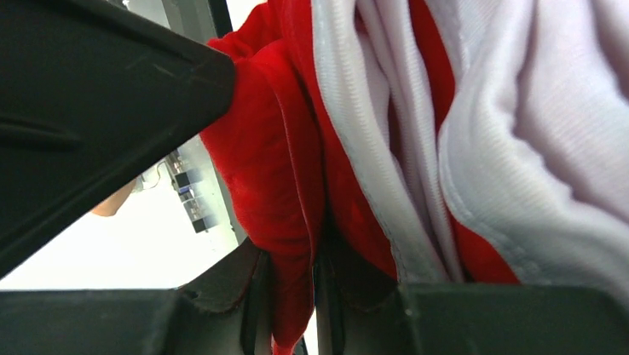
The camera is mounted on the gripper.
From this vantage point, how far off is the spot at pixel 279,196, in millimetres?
Around 97mm
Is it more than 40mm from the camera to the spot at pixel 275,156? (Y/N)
Y
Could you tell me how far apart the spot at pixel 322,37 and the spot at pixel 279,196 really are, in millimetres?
Around 41mm
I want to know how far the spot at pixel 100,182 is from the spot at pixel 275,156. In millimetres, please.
Around 41mm
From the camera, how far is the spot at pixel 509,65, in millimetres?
Around 63mm
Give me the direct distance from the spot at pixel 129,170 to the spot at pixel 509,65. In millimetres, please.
Around 69mm
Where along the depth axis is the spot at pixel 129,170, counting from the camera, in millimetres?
Around 66mm
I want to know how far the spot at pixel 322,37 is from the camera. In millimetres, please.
Around 78mm
